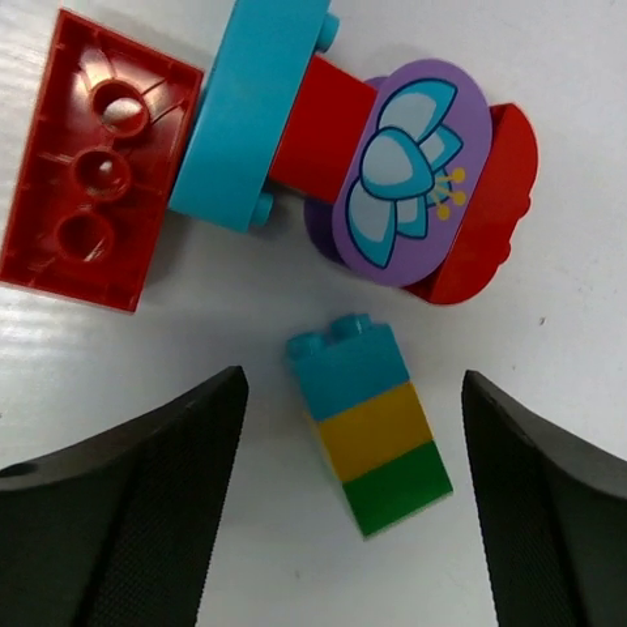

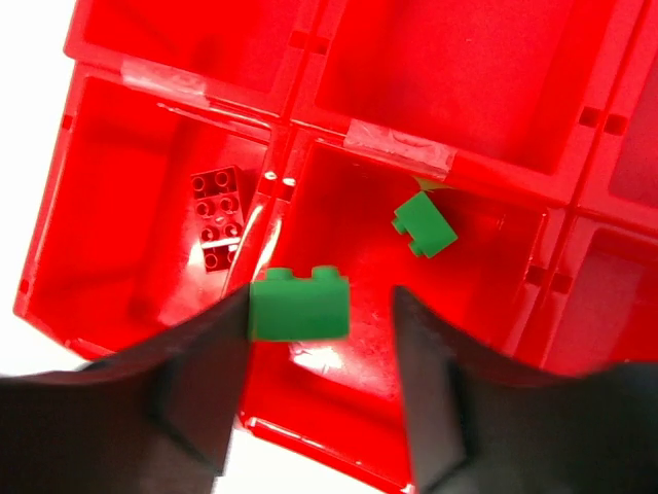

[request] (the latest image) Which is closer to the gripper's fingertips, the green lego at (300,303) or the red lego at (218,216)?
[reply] the green lego
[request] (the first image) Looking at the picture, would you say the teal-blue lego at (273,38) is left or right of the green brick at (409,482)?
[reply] left
